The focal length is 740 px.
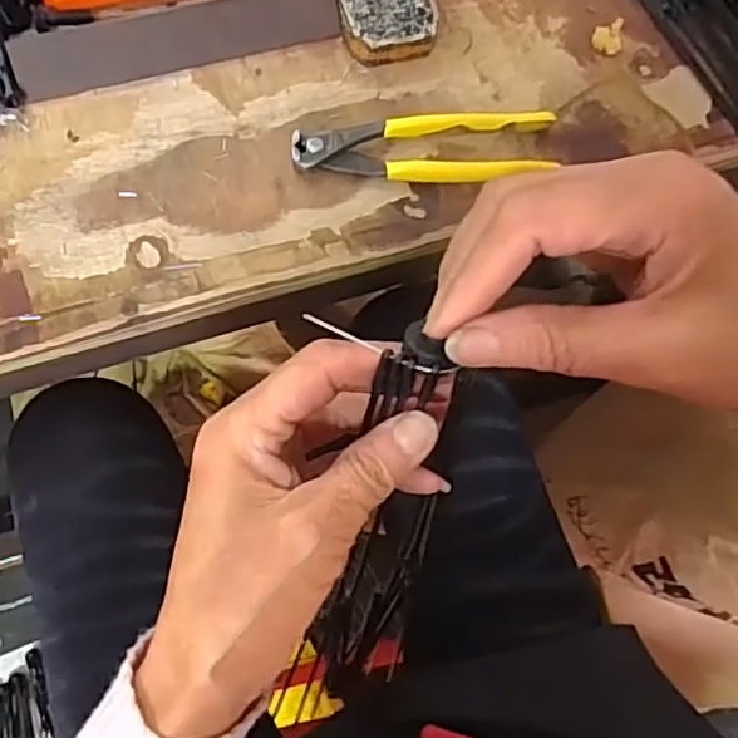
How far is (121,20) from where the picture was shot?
1.516 ft

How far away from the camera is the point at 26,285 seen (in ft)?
1.361

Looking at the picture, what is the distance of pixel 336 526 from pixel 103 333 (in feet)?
0.779

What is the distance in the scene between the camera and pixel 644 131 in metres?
0.486

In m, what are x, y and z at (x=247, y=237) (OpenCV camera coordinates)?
(-0.075, -0.080, 0.443)

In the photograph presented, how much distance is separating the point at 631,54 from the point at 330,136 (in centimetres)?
21.6

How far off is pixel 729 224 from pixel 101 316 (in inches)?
12.80

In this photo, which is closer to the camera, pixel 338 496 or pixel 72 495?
pixel 338 496

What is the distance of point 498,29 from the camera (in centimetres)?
50.7

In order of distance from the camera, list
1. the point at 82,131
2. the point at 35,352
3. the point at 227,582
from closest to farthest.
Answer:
1. the point at 227,582
2. the point at 35,352
3. the point at 82,131

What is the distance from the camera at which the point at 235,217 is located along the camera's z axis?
17.61 inches

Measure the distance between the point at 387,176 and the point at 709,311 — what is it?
0.270m

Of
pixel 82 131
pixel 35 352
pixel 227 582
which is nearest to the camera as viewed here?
pixel 227 582

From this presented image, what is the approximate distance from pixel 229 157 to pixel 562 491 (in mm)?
549

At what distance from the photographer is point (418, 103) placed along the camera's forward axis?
0.488 metres

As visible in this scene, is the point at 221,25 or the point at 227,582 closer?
the point at 227,582

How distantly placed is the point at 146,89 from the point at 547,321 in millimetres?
357

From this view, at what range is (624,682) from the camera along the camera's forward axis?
1.608 feet

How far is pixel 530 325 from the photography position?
230mm

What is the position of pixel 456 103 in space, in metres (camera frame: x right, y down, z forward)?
(0.056, -0.176, 0.490)

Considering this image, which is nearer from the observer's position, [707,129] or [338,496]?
[338,496]

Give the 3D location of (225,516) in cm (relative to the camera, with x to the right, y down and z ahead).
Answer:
(-4.8, 4.9, 24.4)

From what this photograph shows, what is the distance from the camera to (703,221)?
21.6 cm
